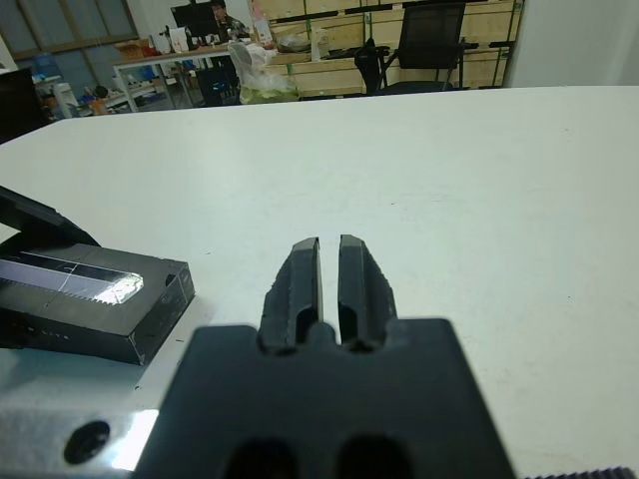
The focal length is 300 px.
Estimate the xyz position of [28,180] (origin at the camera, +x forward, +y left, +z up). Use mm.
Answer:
(414, 434, 110)

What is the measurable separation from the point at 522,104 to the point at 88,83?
4.85 m

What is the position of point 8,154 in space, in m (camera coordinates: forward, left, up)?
(0.565, 0.641, 0.204)

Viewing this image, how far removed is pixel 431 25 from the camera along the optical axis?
186.9 centimetres

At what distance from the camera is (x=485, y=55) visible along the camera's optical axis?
6.829ft

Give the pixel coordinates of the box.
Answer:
(150, 319)

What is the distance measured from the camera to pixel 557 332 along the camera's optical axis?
0.14 meters

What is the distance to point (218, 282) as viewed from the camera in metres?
0.20

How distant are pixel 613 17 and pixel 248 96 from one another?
245.2 centimetres

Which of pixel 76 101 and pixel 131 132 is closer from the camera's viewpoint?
pixel 131 132

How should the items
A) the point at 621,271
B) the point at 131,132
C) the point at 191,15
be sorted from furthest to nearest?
the point at 191,15 → the point at 131,132 → the point at 621,271

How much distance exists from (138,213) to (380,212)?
0.23m

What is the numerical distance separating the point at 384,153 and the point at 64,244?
0.30 meters

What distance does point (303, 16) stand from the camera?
2377 millimetres

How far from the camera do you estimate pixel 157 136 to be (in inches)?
20.45

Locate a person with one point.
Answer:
(222,14)

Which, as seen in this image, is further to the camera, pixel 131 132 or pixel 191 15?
pixel 191 15

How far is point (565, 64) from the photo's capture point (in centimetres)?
192.1

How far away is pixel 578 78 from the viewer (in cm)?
194.2
